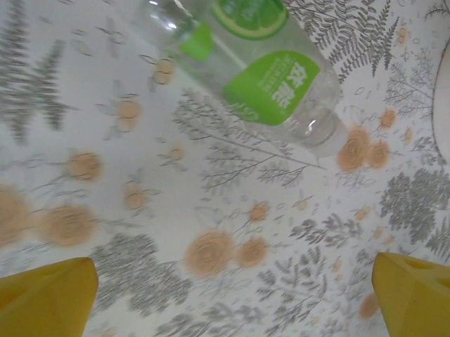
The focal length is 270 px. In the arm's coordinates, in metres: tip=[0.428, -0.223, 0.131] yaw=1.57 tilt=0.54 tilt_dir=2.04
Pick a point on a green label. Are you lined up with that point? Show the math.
Green label: at (266, 93)
Going straight down, the gripper lands at: (155, 188)
Offset right in the image ~ 0.053 m
Offset up in the image ~ 0.062 m
Image right, in the arm's axes = (cos(yaw), sin(yaw)) = (cos(1.57), sin(1.57)) = (0.001, 1.000)
Image up, in the arm's axes = (-sin(yaw), cos(yaw)) = (-1.000, 0.001)
Move = offset right * image right + offset up * image up = 0.053 * (0.001, 1.000) + 0.062 * (-1.000, 0.001) = (-0.062, 0.053) m
Target = tip + move = (0.428, -0.223) + (-0.062, 0.053) = (0.366, -0.170) m
Length of the move = sqrt((-0.062)**2 + 0.053**2) = 0.082 m
Lined up (within 0.02 m)? 0.082 >= 0.02, so no
